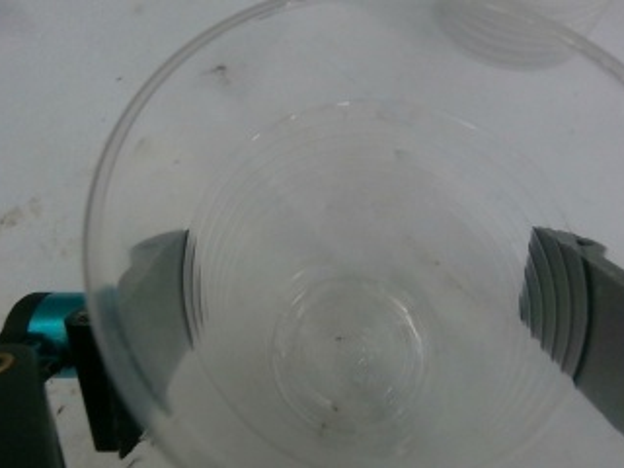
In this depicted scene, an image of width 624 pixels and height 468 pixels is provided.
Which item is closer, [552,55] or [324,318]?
[324,318]

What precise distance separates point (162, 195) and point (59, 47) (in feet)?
0.333

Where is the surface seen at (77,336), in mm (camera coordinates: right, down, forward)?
(-37, 16, 67)

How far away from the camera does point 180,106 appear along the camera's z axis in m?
0.176

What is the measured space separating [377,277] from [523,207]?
2.40 inches

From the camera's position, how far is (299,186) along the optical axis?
15.7 cm

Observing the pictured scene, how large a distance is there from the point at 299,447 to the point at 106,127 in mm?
141

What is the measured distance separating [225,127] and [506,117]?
0.114 metres

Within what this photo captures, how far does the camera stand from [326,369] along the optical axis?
128 millimetres

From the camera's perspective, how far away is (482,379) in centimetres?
12.6

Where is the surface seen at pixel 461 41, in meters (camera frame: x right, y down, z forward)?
(0.067, -0.086, 0.189)

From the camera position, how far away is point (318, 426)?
0.120m

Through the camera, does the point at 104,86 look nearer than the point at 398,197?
No

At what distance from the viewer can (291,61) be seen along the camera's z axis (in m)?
0.188

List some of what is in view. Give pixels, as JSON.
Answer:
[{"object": "clear plastic cup", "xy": [398, 293]}]

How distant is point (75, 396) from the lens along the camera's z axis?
0.107m

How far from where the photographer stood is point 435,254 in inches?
5.68

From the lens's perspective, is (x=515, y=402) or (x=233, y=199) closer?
(x=515, y=402)
